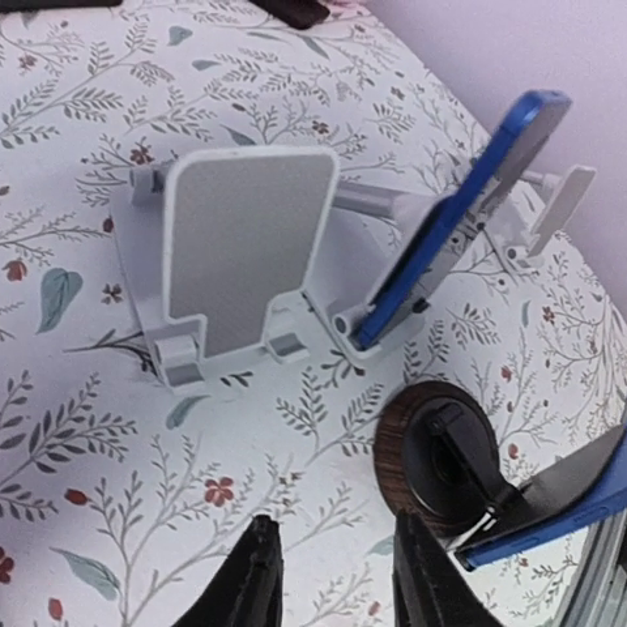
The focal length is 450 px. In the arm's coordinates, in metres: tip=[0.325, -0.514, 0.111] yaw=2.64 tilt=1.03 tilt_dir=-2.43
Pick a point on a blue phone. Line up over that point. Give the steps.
Blue phone: at (537, 114)
Spot straight below the gripper: (217, 524)
Gap right in the image ~ 0.043 m
Gap up in the image ~ 0.116 m
Image right, in the arm's axes = (cos(yaw), sin(yaw)) = (cos(2.64), sin(2.64)) = (-0.877, 0.481)
Image up, in the arm's axes = (-sin(yaw), cos(yaw)) = (-0.481, -0.877)
Move = gap right * image right + gap up * image up = 0.043 * (-0.877, 0.481) + 0.116 * (-0.481, -0.877) = (-0.094, -0.081) m
New position = tip + move = (0.325, -0.514) + (-0.094, -0.081) = (0.231, -0.595) m
Length of the move = sqrt((-0.094)**2 + (-0.081)**2) = 0.124 m
Lined up before moving (within 0.02 m)? 0.124 >= 0.02, so no
